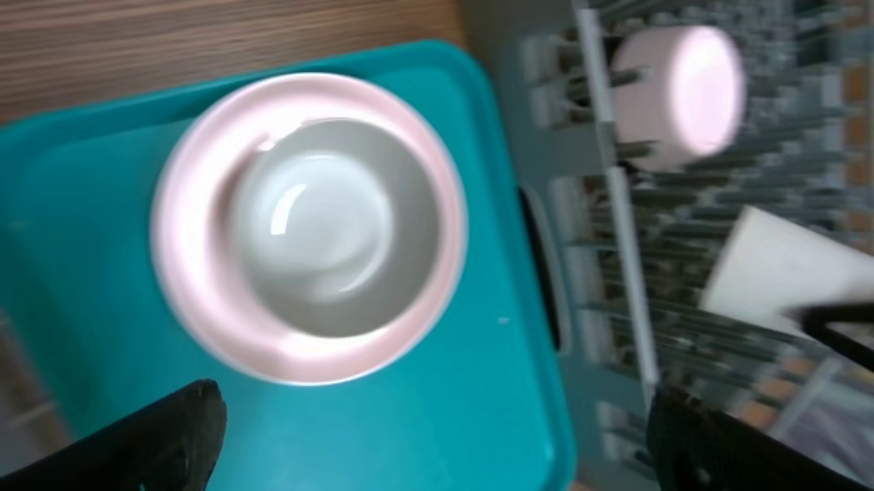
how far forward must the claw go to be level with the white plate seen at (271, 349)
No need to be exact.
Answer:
14 cm
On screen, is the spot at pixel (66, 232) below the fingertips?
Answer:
No
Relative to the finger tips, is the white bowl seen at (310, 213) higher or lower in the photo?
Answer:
Higher
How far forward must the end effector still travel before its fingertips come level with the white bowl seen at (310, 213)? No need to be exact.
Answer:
19 cm
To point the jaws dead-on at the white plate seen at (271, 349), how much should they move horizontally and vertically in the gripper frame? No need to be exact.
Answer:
10 cm to the left, 10 cm down
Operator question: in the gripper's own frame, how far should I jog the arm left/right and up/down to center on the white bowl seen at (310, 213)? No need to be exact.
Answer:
8 cm to the left, 3 cm down
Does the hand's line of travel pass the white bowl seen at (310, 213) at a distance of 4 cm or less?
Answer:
No
